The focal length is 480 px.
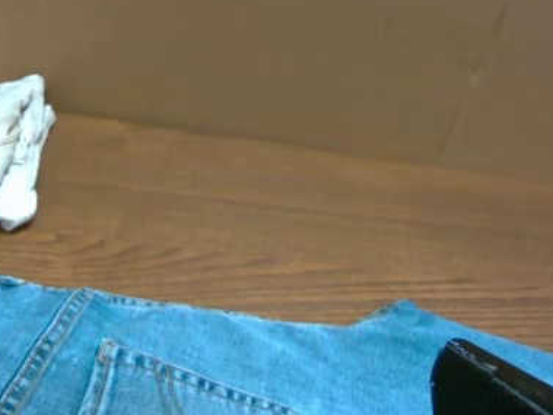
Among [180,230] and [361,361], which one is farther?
[180,230]

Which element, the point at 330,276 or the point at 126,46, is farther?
the point at 126,46

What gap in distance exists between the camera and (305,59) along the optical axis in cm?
57.8

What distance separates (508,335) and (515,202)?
27.9cm

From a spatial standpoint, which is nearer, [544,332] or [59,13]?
[544,332]

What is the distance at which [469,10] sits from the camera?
57.5 cm

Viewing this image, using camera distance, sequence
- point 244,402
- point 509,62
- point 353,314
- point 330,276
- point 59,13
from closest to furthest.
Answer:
point 244,402
point 353,314
point 330,276
point 59,13
point 509,62

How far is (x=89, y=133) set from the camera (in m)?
0.54

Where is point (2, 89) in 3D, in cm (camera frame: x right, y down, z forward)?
(-29.5, -12.6, 47.1)

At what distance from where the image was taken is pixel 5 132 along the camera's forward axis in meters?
0.39

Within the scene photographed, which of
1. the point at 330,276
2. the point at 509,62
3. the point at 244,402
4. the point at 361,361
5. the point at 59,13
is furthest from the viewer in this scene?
the point at 509,62

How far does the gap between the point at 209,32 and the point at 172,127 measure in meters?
0.13

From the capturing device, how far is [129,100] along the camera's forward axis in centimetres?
57.6

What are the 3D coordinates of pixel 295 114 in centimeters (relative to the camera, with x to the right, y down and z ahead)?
(2.3, -12.0, 61.8)

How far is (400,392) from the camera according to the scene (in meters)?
0.31

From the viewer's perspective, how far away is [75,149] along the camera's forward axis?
498 millimetres

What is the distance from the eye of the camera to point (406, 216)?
537 millimetres

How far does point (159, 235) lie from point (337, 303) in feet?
0.52

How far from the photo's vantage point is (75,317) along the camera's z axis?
0.29m

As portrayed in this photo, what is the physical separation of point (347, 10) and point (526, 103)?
10.87 inches

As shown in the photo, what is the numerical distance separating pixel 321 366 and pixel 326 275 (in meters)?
0.11

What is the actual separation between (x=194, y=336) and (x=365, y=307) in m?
0.15

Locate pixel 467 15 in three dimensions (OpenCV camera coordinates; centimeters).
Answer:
(22.2, -22.6, 57.7)
